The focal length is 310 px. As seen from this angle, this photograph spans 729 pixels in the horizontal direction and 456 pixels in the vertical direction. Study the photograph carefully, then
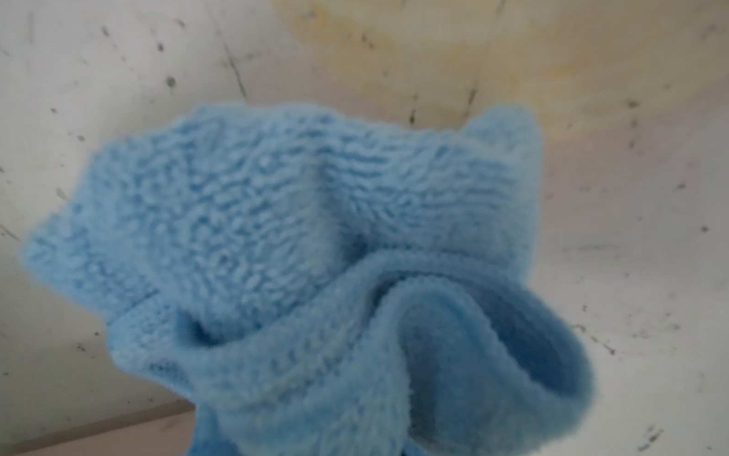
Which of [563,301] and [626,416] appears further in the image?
[626,416]

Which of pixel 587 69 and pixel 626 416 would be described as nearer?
pixel 587 69

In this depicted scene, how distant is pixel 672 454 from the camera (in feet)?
0.432

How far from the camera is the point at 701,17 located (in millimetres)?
74

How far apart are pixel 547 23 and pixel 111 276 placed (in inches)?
4.32

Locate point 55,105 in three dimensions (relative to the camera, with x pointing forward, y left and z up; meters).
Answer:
(0.075, 0.080, 0.029)

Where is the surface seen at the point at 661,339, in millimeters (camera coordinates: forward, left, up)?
(108, -98, -35)

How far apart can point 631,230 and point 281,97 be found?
4.00 inches

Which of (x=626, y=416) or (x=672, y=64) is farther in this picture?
(x=626, y=416)

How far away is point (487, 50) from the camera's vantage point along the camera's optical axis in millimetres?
75

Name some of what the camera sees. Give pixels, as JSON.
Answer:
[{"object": "fluffy light-blue cloth", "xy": [302, 277]}]

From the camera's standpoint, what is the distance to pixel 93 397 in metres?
0.115

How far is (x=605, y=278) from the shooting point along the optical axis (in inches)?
3.89

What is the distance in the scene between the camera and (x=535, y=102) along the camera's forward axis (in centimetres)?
7.9

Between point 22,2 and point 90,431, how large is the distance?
0.484ft

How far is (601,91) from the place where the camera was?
0.079 meters

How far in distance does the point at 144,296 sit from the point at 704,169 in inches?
5.56

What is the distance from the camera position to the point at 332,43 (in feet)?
0.239
